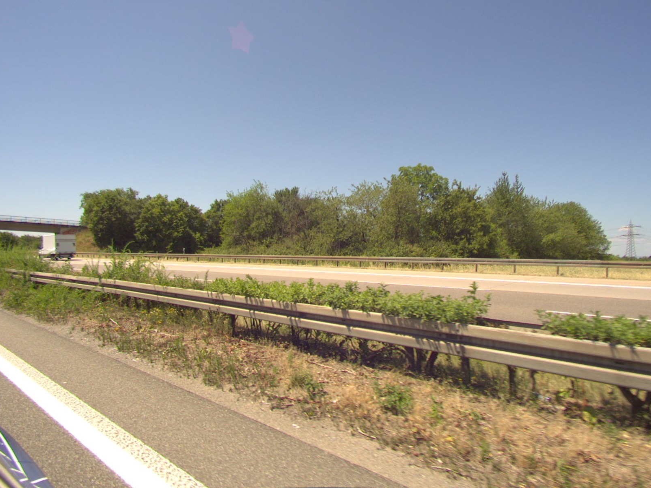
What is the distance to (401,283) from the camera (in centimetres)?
1662

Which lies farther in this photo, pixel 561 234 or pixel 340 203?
pixel 561 234

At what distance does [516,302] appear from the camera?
10777 millimetres

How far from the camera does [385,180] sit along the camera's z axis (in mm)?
42936

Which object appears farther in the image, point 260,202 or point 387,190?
point 260,202

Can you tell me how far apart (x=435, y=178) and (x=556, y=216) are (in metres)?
28.1

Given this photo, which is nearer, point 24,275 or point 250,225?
point 24,275

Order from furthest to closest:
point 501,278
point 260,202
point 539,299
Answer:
point 260,202, point 501,278, point 539,299

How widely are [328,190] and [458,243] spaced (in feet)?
53.1

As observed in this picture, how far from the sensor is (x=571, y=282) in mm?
16091

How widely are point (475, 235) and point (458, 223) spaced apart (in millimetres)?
2255

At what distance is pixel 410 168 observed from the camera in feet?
170

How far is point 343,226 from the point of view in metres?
42.6

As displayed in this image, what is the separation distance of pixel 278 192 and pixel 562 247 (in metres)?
49.8

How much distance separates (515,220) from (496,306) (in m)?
55.4

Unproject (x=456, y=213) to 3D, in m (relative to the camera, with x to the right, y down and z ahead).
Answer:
(15.22, -3.46, 47.00)

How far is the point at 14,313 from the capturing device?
9.44 m

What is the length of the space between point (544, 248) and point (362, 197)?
40.1 meters

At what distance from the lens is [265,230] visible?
4957 cm

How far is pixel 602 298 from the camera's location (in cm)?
1119

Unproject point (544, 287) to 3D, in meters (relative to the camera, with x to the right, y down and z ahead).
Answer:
(7.66, 1.49, 14.15)

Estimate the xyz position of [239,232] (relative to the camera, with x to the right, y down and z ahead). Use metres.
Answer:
(-10.62, -1.33, 49.96)

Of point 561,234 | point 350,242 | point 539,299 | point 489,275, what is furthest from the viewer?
point 561,234
